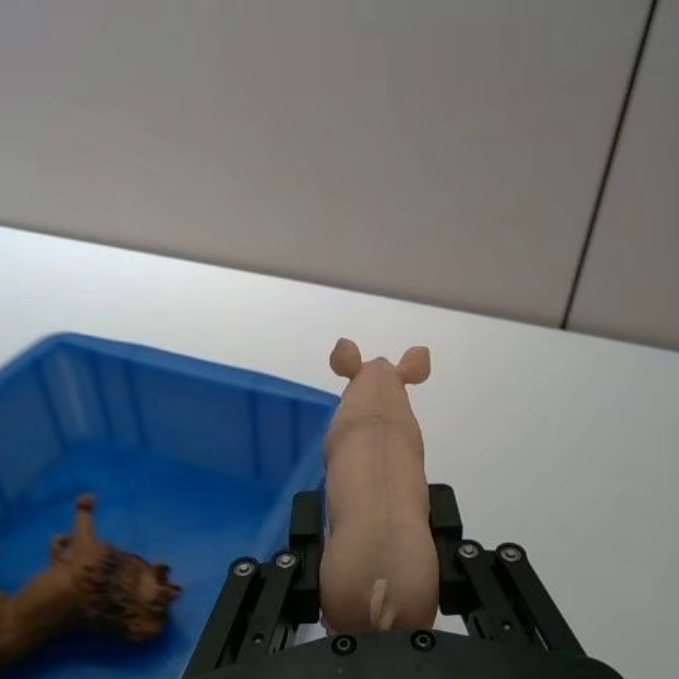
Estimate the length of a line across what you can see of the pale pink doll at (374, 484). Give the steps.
Physical size ≈ 2.7 cm
Edges: (326, 486), (426, 483)
Size in pixels = √((426 - 326)² + (486 - 483)²) = 100 px
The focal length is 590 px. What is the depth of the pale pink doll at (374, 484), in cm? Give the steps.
Distance = focal length × physical size / size in pixels = 590 × 2.7 / 100 = 15.9 cm
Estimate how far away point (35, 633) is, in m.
0.237
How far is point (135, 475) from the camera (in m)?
0.338
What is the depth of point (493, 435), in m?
0.387
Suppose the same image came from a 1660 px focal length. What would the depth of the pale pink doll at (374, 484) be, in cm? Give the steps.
Distance = focal length × physical size / size in pixels = 1660 × 2.7 / 100 = 44.8 cm
